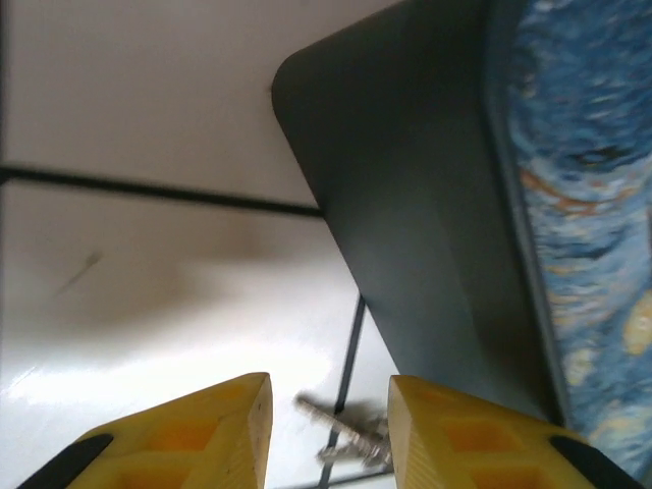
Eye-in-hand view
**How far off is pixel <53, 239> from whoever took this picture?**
Close to 3.6 in.

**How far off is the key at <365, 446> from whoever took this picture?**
Close to 5.9 in.

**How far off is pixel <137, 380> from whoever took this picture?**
Close to 4.3 in.

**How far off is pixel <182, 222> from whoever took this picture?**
Close to 4.1 in.

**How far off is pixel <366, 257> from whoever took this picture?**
Close to 4.3 in.

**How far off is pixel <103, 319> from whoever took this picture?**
Close to 4.0 in.

